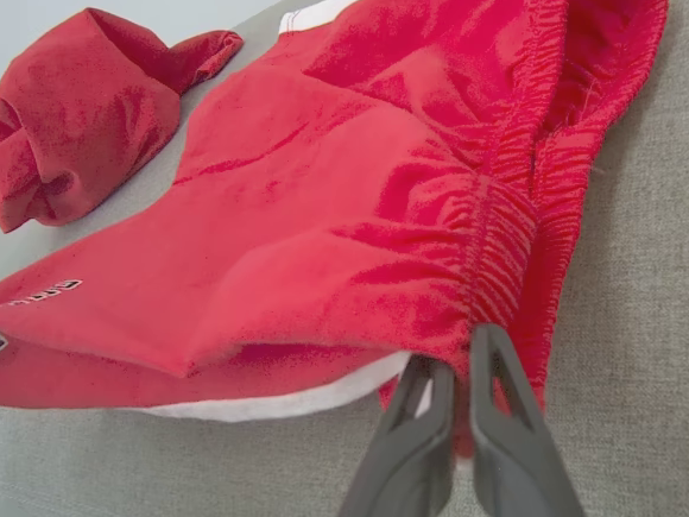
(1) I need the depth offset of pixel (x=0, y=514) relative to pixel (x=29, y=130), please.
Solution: My estimate is -6.6 cm.
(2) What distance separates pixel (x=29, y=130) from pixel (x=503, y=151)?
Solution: Close to 35.3 cm.
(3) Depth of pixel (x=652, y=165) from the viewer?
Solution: Pixel (x=652, y=165) sits about 16.2 cm away.
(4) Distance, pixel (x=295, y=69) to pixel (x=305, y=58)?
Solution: Somewhere around 0.7 cm.
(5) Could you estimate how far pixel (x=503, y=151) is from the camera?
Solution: Estimated at 17.7 cm.
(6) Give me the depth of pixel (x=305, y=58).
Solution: Somewhere near 27.6 cm.
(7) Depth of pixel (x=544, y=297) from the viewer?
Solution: Close to 15.3 cm.
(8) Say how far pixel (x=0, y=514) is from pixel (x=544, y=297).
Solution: Just about 34.4 cm.
